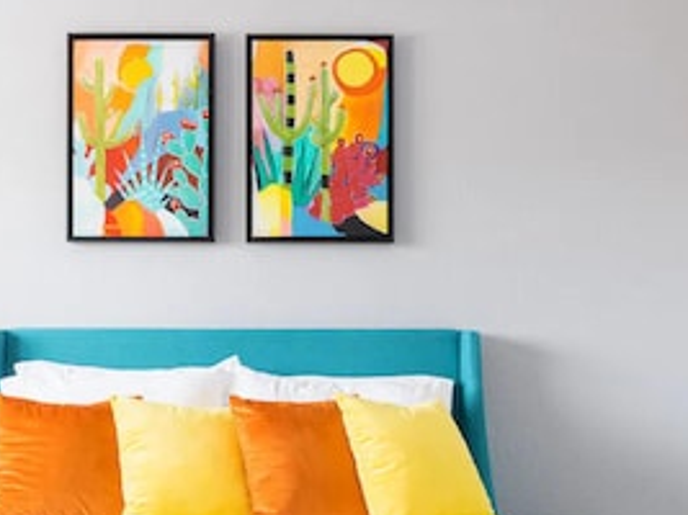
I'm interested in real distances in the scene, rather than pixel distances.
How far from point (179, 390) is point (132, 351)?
0.33 m

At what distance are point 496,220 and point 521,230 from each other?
0.33 feet

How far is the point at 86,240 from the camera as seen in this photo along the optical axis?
10.6 feet

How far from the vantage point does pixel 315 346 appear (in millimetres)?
3245

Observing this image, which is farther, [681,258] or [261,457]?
[681,258]

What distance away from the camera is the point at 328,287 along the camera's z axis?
132 inches

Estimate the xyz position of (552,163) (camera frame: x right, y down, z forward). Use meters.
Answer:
(0.74, -0.33, 3.51)

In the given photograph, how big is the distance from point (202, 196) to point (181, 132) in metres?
0.24

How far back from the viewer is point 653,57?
142 inches

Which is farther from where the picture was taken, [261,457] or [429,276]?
[429,276]

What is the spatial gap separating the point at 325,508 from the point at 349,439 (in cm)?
23

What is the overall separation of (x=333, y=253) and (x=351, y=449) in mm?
922

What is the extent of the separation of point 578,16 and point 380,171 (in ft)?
3.05

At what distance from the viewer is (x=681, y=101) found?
11.8 feet

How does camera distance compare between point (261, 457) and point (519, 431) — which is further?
point (519, 431)

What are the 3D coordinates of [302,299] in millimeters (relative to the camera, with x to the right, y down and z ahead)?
(-157, 159, 3342)

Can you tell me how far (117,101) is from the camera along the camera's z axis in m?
3.29

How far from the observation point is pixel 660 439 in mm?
3473

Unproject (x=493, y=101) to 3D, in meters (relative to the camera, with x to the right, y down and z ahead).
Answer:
(0.53, -0.56, 3.51)

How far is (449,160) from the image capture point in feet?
11.4

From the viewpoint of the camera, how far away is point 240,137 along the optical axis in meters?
3.37
